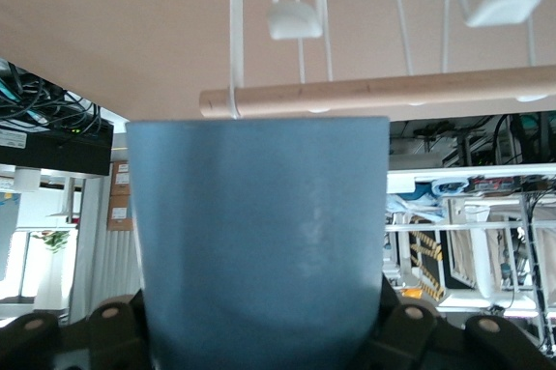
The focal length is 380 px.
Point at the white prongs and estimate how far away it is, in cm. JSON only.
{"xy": [295, 21], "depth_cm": 13.8}
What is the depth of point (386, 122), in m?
0.10
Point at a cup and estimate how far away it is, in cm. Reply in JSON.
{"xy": [259, 236], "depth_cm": 8.5}
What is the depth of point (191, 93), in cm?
65.2
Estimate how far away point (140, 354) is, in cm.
8.4
